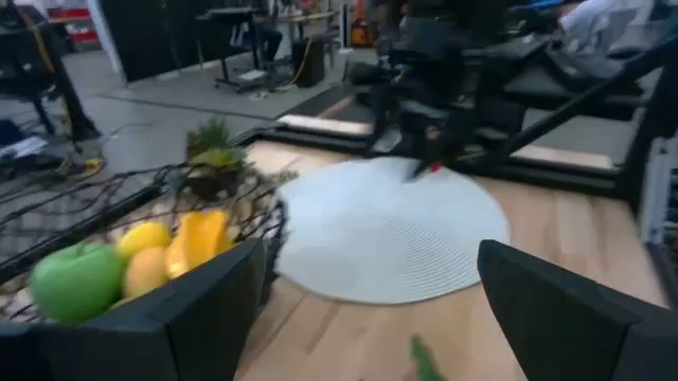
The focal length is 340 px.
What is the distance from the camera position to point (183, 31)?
420.5cm

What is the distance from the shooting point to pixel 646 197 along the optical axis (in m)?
0.475

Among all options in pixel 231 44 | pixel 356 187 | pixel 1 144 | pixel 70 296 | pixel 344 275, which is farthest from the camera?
pixel 231 44

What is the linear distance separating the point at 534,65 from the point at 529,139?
58.6cm

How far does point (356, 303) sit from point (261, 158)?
16.98 inches

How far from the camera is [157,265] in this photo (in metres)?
0.358

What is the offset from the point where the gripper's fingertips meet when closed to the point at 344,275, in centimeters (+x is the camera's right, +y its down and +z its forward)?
(-0.7, 8.5, 32.7)

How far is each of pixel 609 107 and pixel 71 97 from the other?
342.1cm

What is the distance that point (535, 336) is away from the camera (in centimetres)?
8.0

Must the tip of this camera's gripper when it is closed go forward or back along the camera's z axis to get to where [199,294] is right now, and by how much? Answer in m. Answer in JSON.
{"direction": "back", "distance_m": 0.042}

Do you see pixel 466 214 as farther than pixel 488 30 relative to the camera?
Yes

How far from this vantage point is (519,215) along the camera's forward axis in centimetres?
52.5

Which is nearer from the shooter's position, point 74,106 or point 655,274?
point 655,274

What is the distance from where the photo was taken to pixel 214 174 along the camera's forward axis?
0.573 metres

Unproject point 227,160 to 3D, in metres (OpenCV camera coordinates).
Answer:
(-0.196, -0.058, 0.584)

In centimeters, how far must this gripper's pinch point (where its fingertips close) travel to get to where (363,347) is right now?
29.0

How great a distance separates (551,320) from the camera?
7.5 cm

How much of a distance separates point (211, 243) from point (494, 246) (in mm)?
311

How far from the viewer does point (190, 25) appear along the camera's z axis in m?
4.211

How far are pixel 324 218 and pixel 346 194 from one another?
0.073 m

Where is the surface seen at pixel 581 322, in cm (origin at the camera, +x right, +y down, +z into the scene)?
(4.7, 2.5, 6.6)

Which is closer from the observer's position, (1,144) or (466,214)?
(466,214)

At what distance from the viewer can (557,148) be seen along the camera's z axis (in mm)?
726

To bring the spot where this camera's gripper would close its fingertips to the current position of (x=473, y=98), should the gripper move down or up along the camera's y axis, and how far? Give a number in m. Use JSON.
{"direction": "up", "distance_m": 0.125}

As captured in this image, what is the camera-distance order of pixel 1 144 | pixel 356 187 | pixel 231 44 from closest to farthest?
pixel 356 187, pixel 1 144, pixel 231 44

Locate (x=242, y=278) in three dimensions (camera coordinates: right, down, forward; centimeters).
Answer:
(-2.5, 2.1, 8.6)

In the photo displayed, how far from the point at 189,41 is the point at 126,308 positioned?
5014mm
